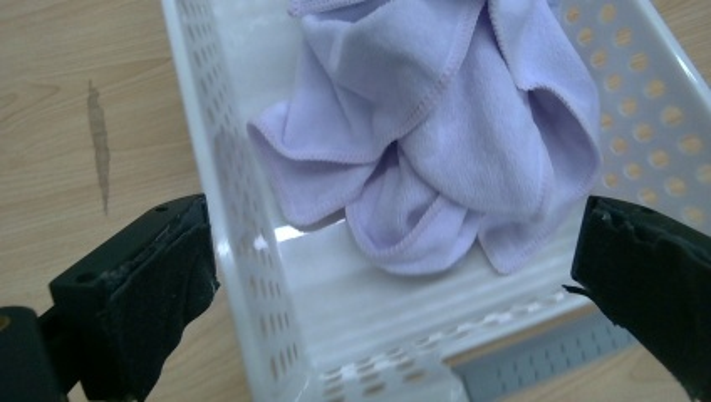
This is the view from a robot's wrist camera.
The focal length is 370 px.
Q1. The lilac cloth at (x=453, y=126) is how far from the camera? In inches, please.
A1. The camera is 6.6 inches from the lilac cloth at (x=453, y=126).

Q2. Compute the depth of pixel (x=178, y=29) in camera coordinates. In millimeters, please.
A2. Close to 152 millimeters.

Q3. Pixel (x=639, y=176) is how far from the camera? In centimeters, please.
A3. Its depth is about 18.8 centimeters.

